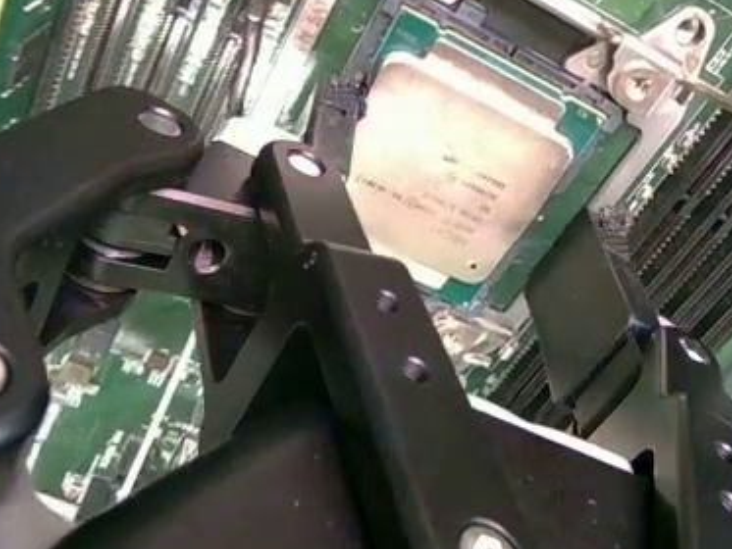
Out of the surface at x=422, y=112 and the surface at x=307, y=481, which one is the farther away?
the surface at x=422, y=112
Does the surface at x=367, y=6 lie farther from the camera than the surface at x=691, y=434?
yes
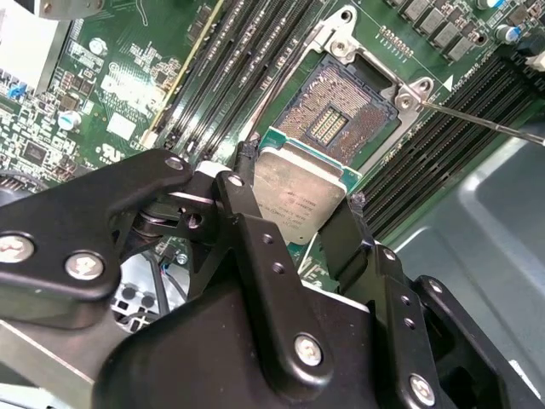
Out of the surface at x=300, y=353 and the surface at x=324, y=172, which one is the farther away?
the surface at x=324, y=172
Does the surface at x=154, y=106 lie farther from the camera than the cpu near x=294, y=206?
yes
